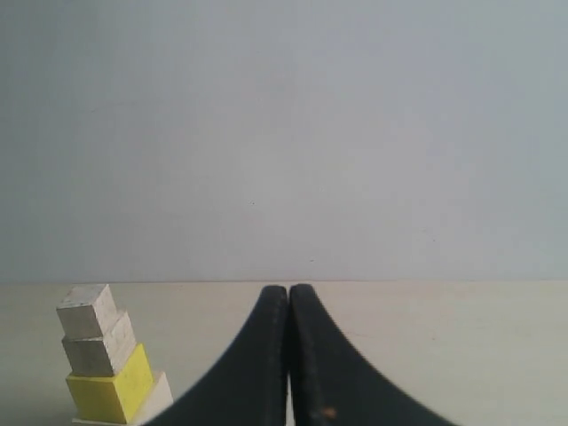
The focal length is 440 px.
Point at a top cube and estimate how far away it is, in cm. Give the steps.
Location: (87, 312)
Edge pixels: (83, 285), (90, 337)
Size in the image = √((90 - 83)² + (337 - 285)²) = 52 px
Actual size ≈ 5.5 cm
Distance = focal length × actual size / size in the image = 440 × 5.5 / 52 = 46.5 cm
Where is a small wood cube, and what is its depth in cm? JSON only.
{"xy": [98, 357], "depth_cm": 45.7}
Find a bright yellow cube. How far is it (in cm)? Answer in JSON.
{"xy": [111, 399], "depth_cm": 47.0}
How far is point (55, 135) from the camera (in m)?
0.810
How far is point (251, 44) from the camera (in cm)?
67.4
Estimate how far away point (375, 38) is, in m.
0.636
